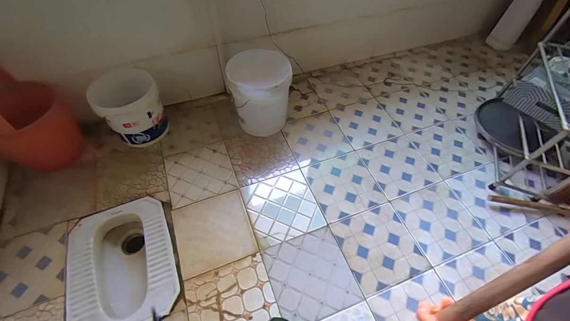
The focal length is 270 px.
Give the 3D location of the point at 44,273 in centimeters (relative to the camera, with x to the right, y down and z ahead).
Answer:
(-87.6, 41.1, 98.9)

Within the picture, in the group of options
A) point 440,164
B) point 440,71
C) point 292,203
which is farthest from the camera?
point 440,71

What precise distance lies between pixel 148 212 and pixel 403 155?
1.185 m

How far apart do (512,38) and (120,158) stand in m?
2.365

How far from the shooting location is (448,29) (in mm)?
1725

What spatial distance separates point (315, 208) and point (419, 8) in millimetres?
1315

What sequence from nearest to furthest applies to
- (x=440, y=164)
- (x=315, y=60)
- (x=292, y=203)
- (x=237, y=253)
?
1. (x=237, y=253)
2. (x=292, y=203)
3. (x=440, y=164)
4. (x=315, y=60)

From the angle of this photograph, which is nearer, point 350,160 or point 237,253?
point 237,253

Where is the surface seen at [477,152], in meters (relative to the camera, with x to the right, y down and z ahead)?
(0.945, -0.038, 1.332)

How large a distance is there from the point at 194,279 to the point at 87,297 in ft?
1.205

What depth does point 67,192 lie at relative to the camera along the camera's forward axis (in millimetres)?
1181

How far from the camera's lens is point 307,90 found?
152.4 cm

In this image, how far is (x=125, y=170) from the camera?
123.0cm

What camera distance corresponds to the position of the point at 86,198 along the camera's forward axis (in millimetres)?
1163

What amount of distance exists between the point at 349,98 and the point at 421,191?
2.050ft

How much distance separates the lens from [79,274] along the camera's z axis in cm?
99.6

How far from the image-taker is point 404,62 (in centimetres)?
169.5

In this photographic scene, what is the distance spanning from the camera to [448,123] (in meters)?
1.443

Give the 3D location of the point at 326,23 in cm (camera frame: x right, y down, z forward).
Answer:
(21.1, -69.8, 138.5)

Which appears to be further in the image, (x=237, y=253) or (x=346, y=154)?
(x=346, y=154)

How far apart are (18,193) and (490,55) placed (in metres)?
2.683

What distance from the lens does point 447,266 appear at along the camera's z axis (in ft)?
3.407
